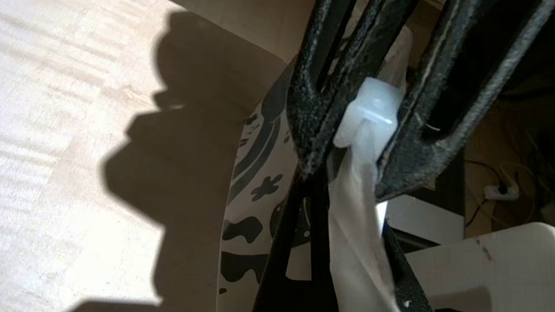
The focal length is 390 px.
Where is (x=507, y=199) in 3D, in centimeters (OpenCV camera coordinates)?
(90.4, 17.0, 144.2)

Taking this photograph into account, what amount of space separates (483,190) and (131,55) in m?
1.501

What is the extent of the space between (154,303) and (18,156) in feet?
0.345

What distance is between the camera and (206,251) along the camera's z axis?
8.82 inches

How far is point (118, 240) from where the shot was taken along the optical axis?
20.7cm

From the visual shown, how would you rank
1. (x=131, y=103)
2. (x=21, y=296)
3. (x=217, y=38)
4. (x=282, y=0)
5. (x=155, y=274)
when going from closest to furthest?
(x=21, y=296) → (x=155, y=274) → (x=131, y=103) → (x=217, y=38) → (x=282, y=0)

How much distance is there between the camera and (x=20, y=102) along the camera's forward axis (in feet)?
0.704

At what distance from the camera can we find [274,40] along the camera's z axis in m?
1.315

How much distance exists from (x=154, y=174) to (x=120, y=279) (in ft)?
0.203

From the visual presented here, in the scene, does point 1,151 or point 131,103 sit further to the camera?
point 131,103

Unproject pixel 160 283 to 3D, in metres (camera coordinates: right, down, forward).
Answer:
(-0.064, 0.070, 0.207)

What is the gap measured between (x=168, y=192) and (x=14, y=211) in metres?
0.076

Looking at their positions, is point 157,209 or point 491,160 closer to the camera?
point 157,209

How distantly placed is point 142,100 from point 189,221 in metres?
0.082

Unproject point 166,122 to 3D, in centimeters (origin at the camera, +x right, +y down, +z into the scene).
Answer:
(-6.9, -2.0, 24.4)

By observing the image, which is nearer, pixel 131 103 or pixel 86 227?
pixel 86 227

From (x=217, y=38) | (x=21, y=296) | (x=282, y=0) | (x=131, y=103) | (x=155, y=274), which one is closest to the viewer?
(x=21, y=296)

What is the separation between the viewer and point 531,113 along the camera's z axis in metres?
1.727

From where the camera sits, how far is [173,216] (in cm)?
22.3

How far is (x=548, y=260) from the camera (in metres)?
0.221

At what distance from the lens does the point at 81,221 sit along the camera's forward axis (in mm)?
203

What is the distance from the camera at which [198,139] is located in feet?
0.816
